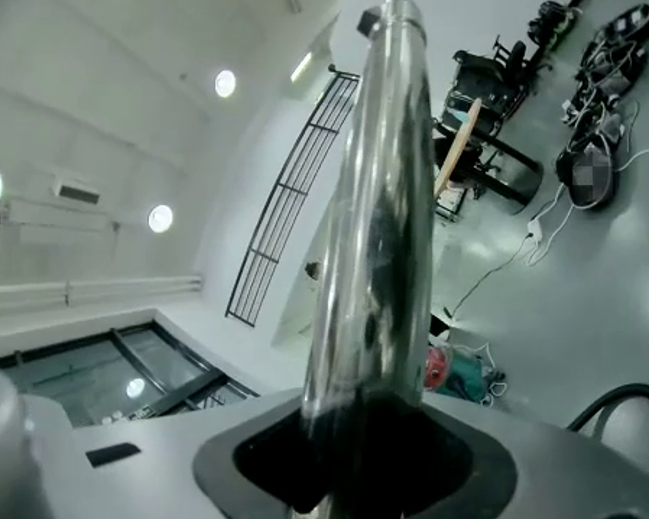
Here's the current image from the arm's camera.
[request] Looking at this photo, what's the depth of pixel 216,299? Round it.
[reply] approx. 497 cm
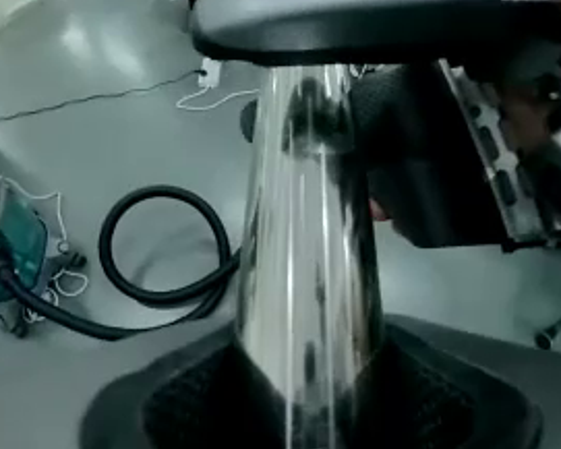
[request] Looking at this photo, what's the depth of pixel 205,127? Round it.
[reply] approx. 125 cm
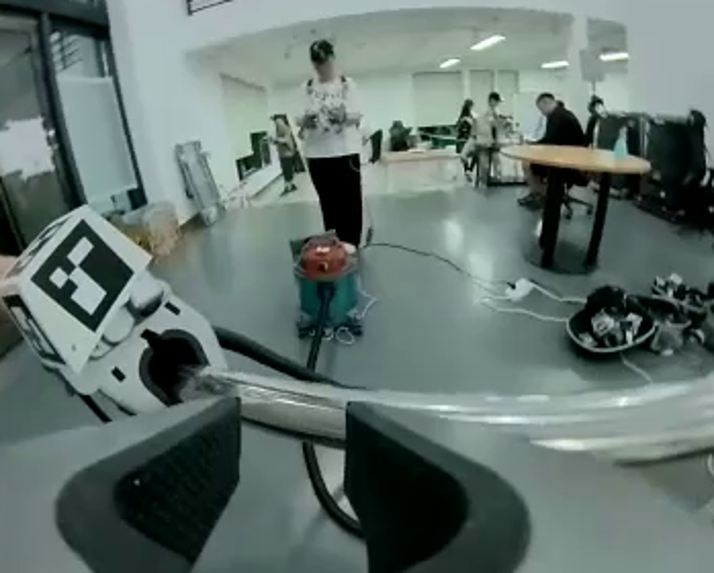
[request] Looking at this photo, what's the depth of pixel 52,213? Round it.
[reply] approx. 175 cm
